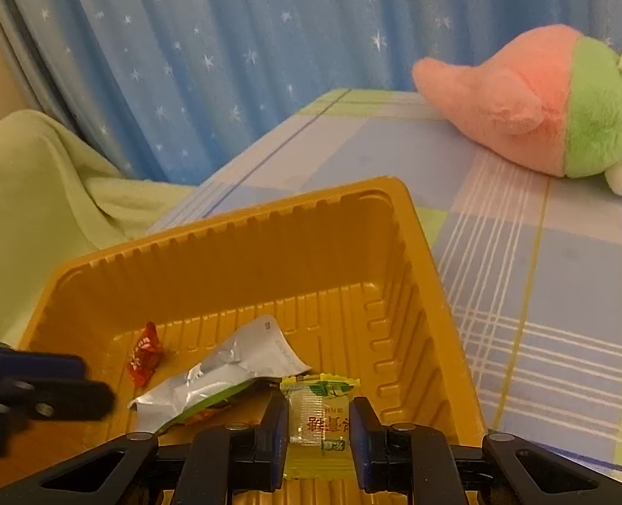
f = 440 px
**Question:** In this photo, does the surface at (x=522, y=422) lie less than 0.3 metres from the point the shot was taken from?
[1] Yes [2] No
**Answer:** [1]

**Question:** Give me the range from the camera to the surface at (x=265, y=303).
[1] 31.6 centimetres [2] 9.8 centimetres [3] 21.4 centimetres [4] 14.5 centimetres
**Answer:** [1]

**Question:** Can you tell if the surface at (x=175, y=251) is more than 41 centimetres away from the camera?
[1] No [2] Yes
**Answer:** [1]

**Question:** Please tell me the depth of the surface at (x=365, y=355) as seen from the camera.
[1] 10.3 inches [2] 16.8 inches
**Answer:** [1]

